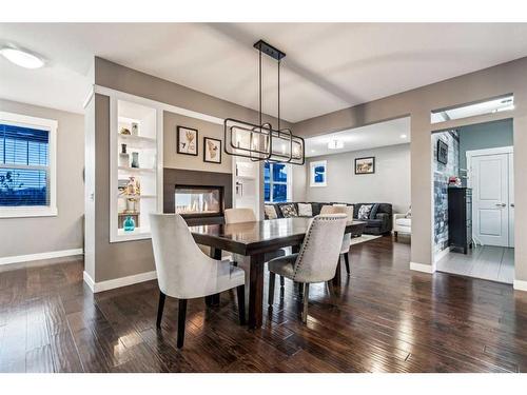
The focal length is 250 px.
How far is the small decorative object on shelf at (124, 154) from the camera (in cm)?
323.0
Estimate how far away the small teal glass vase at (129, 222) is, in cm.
321.3
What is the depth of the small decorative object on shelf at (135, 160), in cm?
323.8
